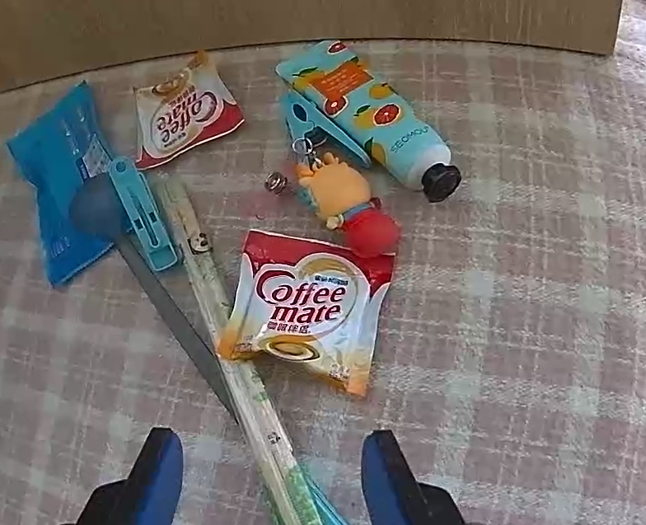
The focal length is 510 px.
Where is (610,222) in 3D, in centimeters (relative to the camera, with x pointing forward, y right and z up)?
(18.7, 12.0, 1.9)

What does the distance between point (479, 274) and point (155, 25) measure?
214 millimetres

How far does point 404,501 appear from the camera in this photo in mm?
87

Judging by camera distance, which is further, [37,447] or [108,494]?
[37,447]

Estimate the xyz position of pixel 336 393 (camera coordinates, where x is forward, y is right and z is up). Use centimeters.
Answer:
(19.0, 0.6, -5.0)

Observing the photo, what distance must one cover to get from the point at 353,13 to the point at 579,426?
8.19 inches

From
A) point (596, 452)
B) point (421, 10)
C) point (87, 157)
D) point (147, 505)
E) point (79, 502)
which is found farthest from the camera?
point (87, 157)

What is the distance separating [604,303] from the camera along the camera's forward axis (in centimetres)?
17.7

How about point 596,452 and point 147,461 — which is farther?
point 596,452

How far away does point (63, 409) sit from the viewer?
21.4 centimetres

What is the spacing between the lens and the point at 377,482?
102 millimetres

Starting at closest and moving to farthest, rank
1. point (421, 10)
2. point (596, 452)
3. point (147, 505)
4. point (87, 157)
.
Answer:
point (147, 505) < point (596, 452) < point (421, 10) < point (87, 157)

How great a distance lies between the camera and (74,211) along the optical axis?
0.791ft

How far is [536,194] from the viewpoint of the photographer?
0.198m

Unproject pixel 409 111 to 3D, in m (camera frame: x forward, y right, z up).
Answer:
(0.205, 0.037, 0.063)

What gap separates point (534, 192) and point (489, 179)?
0.020m

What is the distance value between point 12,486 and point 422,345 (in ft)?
0.701

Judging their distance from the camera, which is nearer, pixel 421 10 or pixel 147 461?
pixel 147 461

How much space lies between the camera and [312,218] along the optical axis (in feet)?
0.708

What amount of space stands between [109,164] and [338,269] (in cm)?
13.6

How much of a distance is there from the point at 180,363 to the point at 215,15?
178mm

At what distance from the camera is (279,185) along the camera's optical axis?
8.44 inches

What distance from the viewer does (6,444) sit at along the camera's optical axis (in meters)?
0.215
